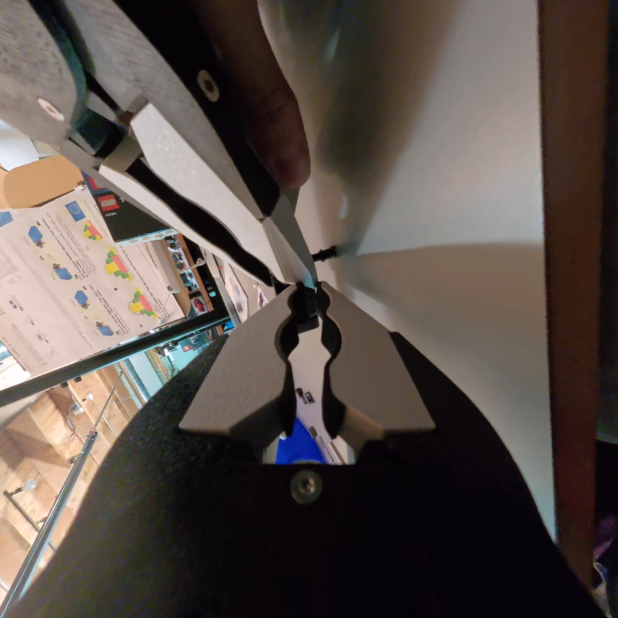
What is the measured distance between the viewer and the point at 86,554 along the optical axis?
4.4cm

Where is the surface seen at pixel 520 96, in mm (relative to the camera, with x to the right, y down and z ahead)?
(47, -48, 58)

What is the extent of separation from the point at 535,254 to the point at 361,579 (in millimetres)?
80

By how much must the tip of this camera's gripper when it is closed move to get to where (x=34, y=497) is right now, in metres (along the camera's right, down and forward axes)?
(-3.473, 2.406, 3.133)

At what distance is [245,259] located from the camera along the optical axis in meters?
0.131

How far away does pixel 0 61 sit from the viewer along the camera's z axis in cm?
6.3

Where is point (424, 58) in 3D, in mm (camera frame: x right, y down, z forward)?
(32, -69, 71)

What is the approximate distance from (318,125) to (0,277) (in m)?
0.740

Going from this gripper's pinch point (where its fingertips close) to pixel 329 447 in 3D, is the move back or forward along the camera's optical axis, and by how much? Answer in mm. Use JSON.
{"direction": "forward", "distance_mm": 186}

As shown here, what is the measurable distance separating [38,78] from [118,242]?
37.4cm

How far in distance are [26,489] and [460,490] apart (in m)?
5.156

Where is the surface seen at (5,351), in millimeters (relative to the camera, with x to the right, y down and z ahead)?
(-3242, 459, 2768)

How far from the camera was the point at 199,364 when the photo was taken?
0.269 feet

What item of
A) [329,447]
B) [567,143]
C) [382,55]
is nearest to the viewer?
[567,143]

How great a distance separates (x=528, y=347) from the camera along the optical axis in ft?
0.254

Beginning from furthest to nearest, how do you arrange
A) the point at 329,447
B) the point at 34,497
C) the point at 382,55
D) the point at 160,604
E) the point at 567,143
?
the point at 34,497 → the point at 329,447 → the point at 382,55 → the point at 567,143 → the point at 160,604

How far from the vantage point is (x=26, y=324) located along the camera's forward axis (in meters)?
0.556

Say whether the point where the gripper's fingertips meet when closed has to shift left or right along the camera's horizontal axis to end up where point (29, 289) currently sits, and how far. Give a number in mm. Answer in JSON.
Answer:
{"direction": "left", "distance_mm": 565}

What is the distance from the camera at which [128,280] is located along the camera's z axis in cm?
51.3

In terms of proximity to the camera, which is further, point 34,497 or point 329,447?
point 34,497

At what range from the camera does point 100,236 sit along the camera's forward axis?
48.5 centimetres

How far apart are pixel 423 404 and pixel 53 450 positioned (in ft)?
17.771

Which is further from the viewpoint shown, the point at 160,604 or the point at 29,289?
the point at 29,289

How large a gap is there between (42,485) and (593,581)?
5.489m

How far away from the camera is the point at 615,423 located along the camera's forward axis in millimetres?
77

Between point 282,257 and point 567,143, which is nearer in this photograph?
point 567,143

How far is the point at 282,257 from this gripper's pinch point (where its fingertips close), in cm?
4.5
